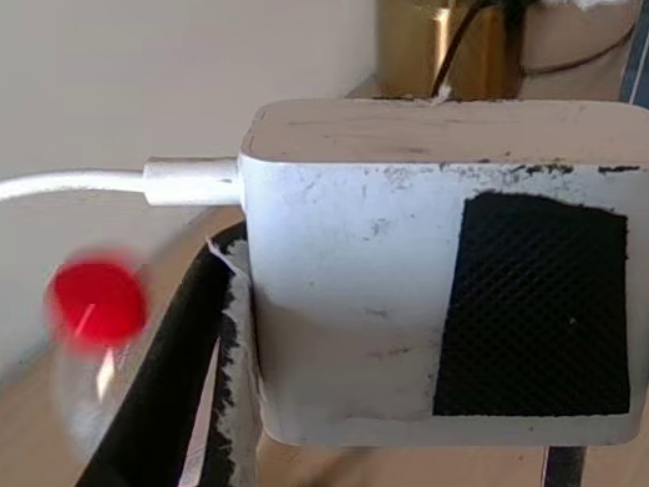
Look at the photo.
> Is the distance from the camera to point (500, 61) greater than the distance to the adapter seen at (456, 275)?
Yes
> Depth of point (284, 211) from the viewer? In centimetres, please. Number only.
11.0
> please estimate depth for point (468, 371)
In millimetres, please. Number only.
114
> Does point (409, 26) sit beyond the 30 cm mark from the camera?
Yes
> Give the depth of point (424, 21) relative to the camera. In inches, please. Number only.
24.9
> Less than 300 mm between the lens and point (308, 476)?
No
